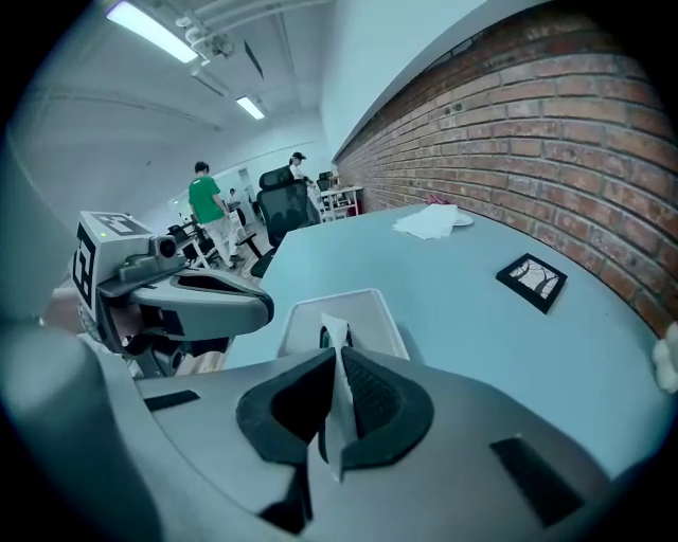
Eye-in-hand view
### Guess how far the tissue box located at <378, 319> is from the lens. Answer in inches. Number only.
6.4

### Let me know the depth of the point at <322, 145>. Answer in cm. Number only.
363.8

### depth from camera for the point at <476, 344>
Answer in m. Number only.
0.151

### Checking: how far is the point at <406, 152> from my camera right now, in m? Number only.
0.875

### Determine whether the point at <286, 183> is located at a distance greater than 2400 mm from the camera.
nope

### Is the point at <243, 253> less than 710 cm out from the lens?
yep

